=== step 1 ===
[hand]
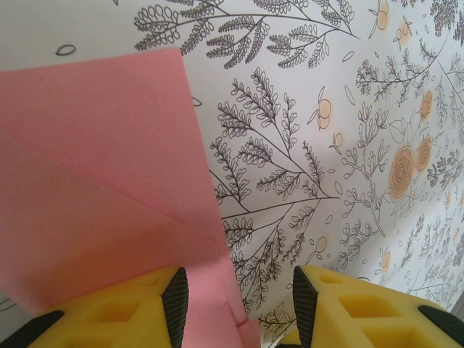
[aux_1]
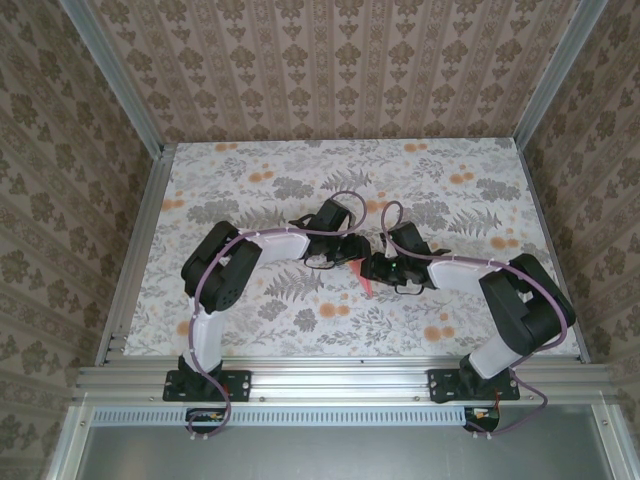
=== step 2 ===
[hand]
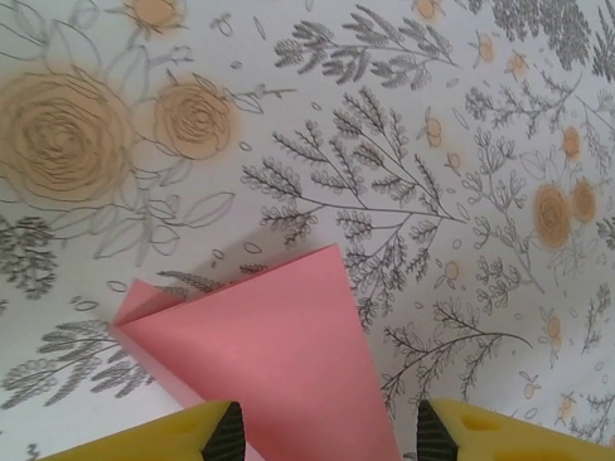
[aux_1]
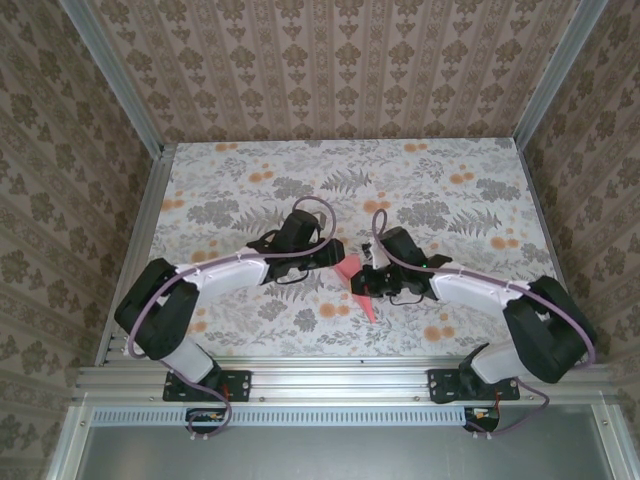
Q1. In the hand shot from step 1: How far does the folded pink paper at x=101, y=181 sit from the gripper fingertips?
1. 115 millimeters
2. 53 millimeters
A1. 2. 53 millimeters

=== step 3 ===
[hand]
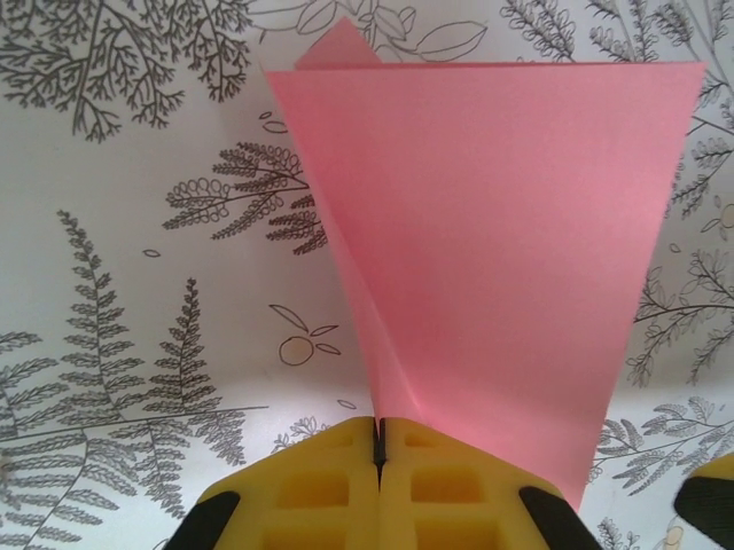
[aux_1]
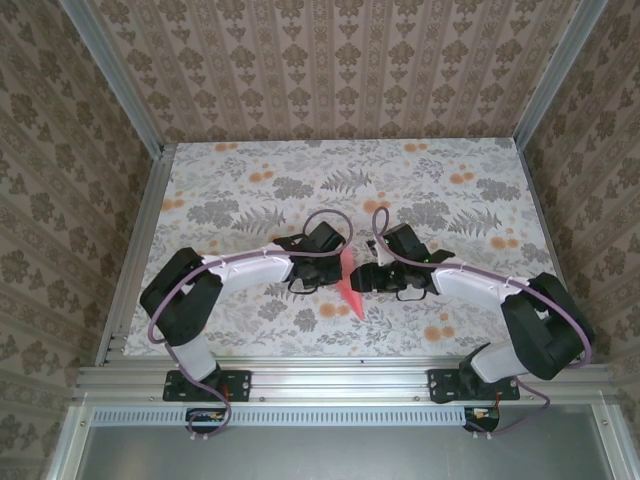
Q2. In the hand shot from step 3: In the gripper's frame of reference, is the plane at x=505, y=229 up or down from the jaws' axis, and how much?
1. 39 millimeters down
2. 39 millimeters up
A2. 2. 39 millimeters up

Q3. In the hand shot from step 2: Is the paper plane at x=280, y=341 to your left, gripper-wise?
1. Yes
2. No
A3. 1. Yes

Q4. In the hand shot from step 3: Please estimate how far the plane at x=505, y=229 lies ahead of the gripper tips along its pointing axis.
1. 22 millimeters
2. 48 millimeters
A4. 1. 22 millimeters

